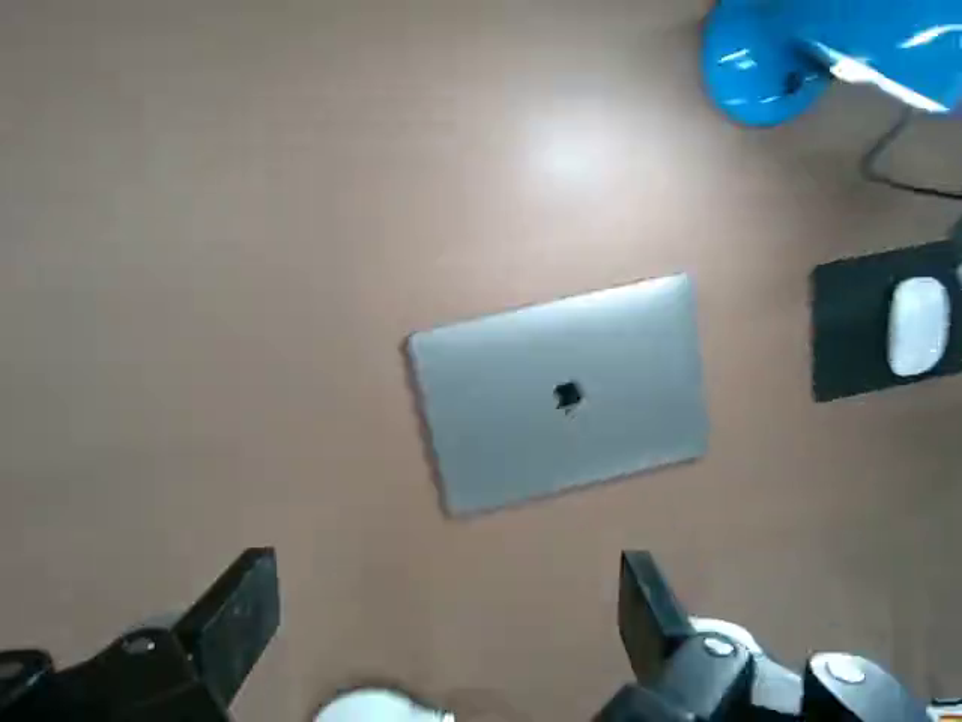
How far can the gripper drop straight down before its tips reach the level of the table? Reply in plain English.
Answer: To bring its tips level with the table, the hand must descend 17.7 in.
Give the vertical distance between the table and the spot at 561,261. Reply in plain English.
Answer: Relative to the table, the height of the spot at 561,261 is 0.0 in.
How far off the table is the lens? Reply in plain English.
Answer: The lens's height over the table is 23.2 in.
